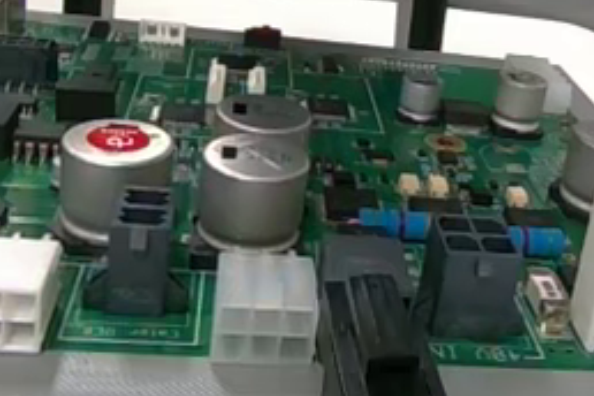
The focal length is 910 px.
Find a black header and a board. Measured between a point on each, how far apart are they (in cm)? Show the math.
Black header: pixel (466, 275), depth ≈ 13.5 cm
Board: pixel (166, 337), depth ≈ 12.8 cm
Difference across the image ≈ 4.3 cm
Depth difference = 13.5 - 12.8 = 0.7 cm
Distance = sqrt(difference across the image^2 + depth difference^2) = sqrt(4.3^2 + 0.7^2) = 4.4 cm
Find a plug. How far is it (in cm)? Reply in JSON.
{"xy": [383, 378], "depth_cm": 10.9}
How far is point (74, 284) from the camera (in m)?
0.136
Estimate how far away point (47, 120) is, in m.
0.188
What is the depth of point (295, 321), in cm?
12.3
